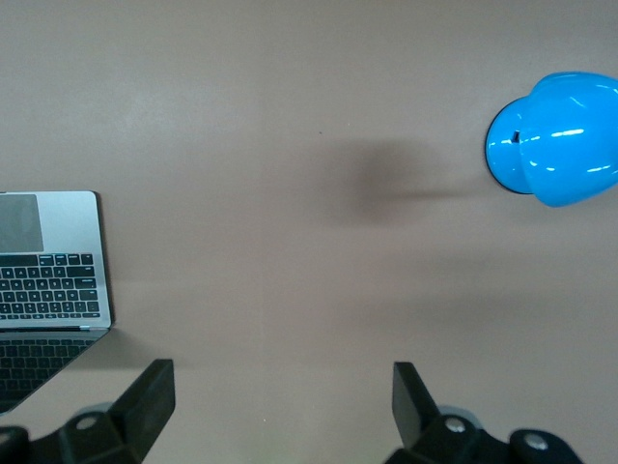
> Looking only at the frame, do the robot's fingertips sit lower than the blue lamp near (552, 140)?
yes
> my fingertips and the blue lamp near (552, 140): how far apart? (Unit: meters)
0.294
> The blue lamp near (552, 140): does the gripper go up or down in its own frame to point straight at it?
up
